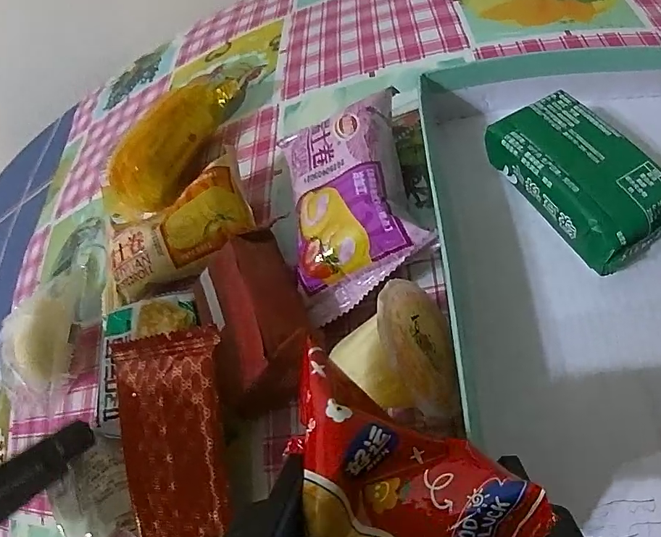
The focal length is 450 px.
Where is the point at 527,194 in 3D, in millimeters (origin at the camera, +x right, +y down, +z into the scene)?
(75, -31, 161)

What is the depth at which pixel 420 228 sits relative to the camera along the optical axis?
0.16 metres

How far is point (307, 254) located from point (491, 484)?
0.384 ft

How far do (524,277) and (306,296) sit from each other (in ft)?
0.28

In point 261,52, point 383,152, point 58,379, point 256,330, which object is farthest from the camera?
point 261,52

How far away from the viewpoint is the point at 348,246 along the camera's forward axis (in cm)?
16.4

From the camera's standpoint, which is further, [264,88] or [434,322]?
[264,88]

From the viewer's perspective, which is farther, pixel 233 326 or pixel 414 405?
pixel 233 326

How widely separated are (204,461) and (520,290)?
0.447ft

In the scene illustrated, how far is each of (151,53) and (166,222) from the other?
0.33m

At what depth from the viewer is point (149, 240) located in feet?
0.69

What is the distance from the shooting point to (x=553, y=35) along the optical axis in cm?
22.1

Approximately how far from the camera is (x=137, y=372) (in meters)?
0.17

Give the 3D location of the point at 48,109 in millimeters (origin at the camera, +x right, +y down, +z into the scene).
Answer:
(-402, -239, 512)

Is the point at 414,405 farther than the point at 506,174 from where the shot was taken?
No

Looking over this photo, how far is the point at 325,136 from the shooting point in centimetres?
19.5

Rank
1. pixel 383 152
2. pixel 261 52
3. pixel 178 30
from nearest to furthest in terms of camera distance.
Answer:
1. pixel 383 152
2. pixel 261 52
3. pixel 178 30

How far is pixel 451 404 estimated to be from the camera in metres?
0.13

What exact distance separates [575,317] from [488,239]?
4.8 cm

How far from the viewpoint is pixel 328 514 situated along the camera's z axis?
0.08 metres

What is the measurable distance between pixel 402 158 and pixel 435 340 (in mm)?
108

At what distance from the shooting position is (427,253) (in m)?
0.18

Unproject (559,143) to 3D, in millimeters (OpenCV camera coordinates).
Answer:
(85, -51, 152)
